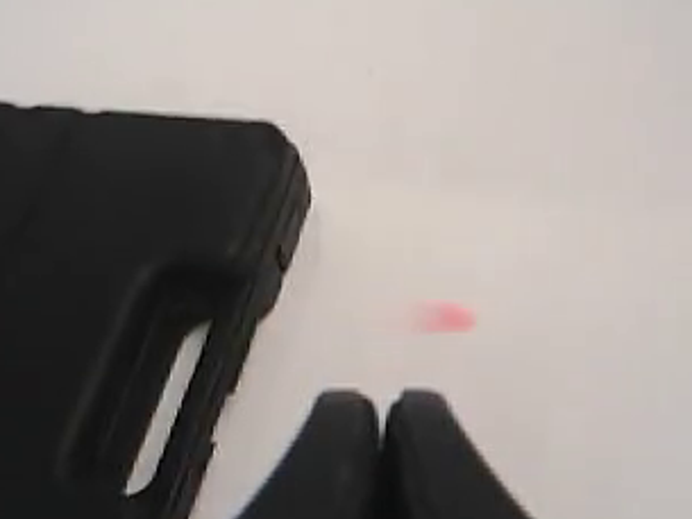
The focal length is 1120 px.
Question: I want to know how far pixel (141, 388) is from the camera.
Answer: It's 508 mm away.

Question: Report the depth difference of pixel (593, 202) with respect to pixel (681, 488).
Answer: My estimate is 82 mm.

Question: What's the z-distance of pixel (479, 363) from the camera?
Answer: About 502 mm.

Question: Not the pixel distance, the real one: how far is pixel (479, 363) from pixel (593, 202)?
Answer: 101 mm or so.

